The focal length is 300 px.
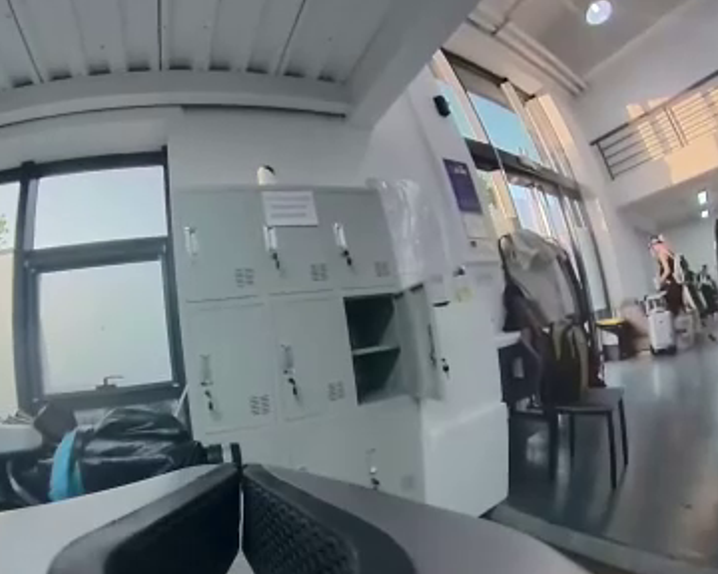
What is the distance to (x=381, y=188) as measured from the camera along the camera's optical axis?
1.466m

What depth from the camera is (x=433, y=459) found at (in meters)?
1.201

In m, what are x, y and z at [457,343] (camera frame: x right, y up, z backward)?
(0.437, -0.240, -1.360)

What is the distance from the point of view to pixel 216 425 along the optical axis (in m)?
0.835

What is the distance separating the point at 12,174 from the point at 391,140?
8.735 ft

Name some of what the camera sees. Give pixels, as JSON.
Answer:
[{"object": "open locker", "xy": [383, 353]}]

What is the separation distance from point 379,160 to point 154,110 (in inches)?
58.94

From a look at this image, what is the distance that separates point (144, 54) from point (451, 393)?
2345 mm

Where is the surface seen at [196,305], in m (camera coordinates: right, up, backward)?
(-0.527, -0.058, -0.889)

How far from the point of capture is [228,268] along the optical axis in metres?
0.977

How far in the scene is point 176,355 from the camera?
4.551 ft

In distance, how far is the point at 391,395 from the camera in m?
1.254

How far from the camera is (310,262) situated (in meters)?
1.151

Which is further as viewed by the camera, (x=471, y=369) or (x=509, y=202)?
(x=509, y=202)

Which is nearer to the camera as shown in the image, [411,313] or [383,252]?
[411,313]

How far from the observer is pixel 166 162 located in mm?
1588

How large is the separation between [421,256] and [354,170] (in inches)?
31.36

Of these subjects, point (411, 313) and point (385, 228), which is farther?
point (385, 228)
